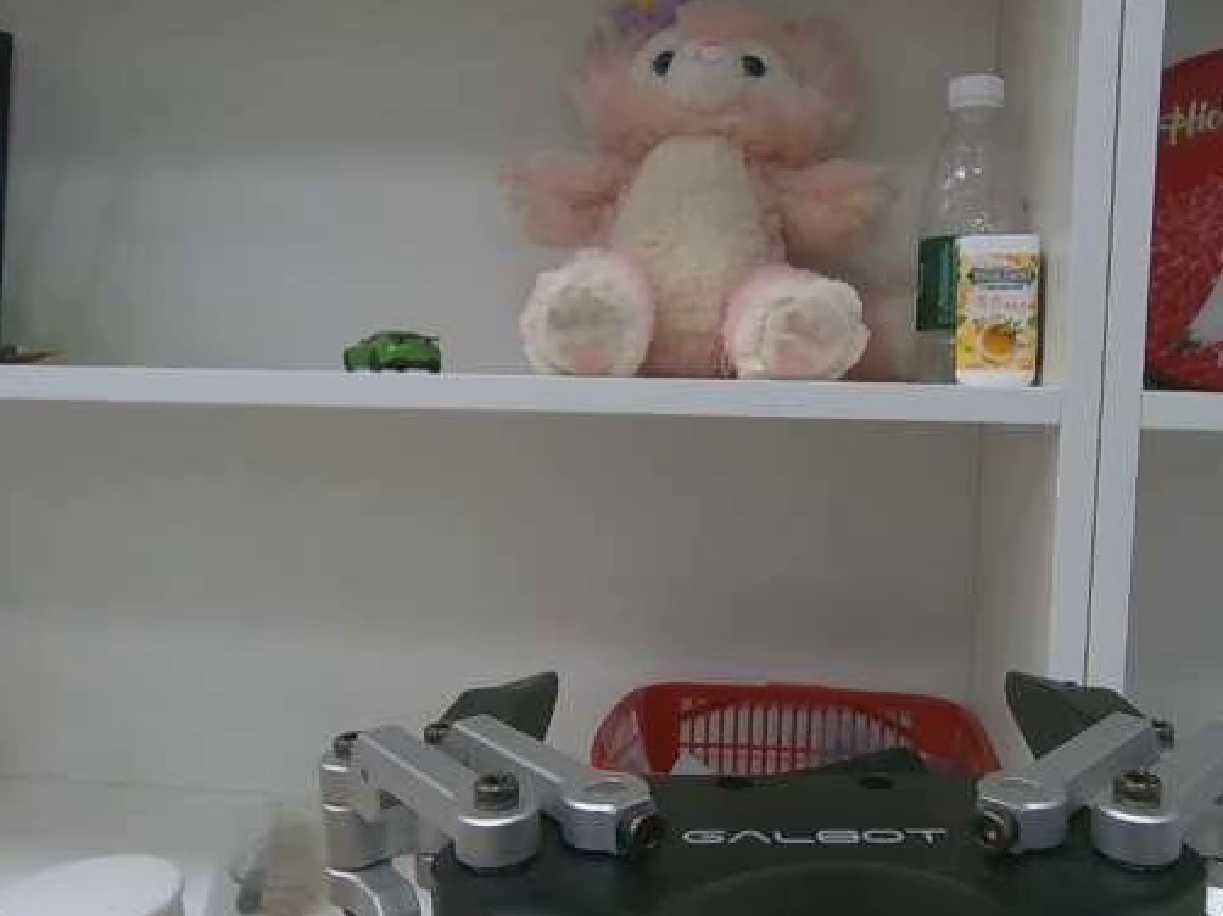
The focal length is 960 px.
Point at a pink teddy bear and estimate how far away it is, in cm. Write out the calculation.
Pixel: (712, 103)
Opposite edges: (505, 176), (887, 184)
Size in pixels = sqrt((887 - 505)^2 + (184 - 176)^2) = 382 px
True size: about 24.2 cm
Distance from the camera = focal length * true size / size in pixels = 960 * 24.2 / 382 = 60.8 cm
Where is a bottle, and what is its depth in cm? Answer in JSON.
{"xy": [965, 188], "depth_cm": 55.4}
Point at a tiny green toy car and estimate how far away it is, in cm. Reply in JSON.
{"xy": [386, 349], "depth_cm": 55.0}
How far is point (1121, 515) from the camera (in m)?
0.467
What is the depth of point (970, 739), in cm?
65.3
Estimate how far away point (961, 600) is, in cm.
71.7
